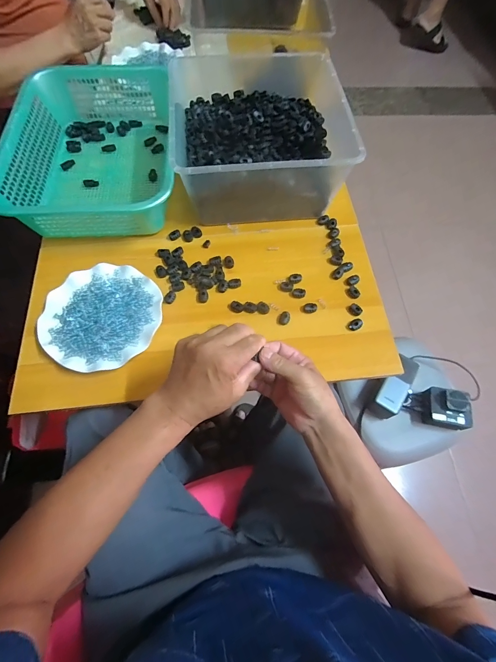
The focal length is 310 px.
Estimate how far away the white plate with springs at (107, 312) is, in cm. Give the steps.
Edges: (38, 318), (162, 318)
Physical size ≈ 20.0 cm
Size in the image = 162 - 38 = 124 px
Distance = focal length * physical size / size in the image = 310 * 20.0 / 124 = 50.0 cm
